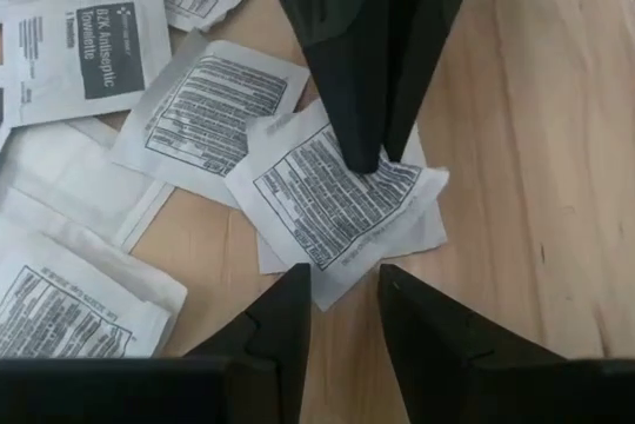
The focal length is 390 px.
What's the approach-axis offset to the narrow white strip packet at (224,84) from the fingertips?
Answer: 38 mm.
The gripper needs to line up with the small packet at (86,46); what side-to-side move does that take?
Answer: 90 mm left.
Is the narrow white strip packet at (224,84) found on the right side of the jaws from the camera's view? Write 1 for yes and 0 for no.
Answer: 0
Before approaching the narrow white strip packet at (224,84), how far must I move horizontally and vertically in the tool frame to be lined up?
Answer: 42 mm left, 50 mm up.
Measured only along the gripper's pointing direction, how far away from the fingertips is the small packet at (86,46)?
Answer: 47 mm.
